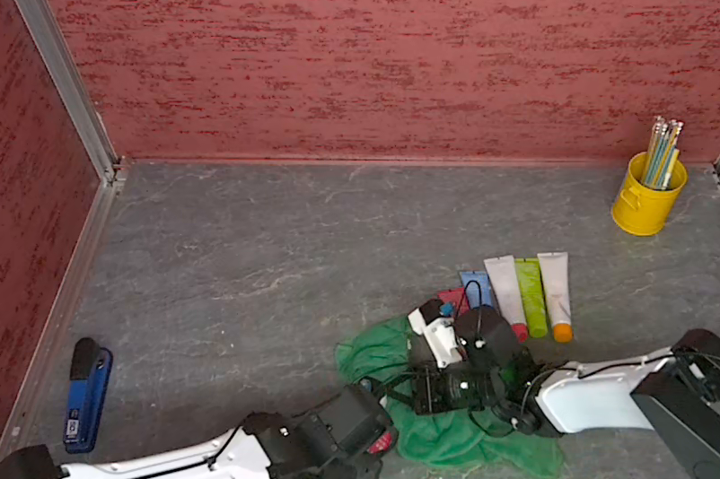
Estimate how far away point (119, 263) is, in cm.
108.5
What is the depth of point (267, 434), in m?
0.609
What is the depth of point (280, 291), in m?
1.055
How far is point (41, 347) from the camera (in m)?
1.040
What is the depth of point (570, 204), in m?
1.177
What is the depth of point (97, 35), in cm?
105.6
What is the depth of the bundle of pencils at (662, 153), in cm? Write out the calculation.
Endpoints: (654, 187), (669, 119)
Real size: about 11.2 cm
Apparent size = sqrt((669 - 654)^2 + (187 - 119)^2) = 70 px
Focal length: about 650 px
Depth = focal length * real size / apparent size = 650 * 11.2 / 70 = 104.0 cm
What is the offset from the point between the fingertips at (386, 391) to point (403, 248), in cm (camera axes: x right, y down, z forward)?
2.9, -19.5, 20.4
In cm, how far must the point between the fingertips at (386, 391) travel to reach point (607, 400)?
38.0
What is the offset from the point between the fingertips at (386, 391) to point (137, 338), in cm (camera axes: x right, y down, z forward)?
-38.3, -6.0, 8.5
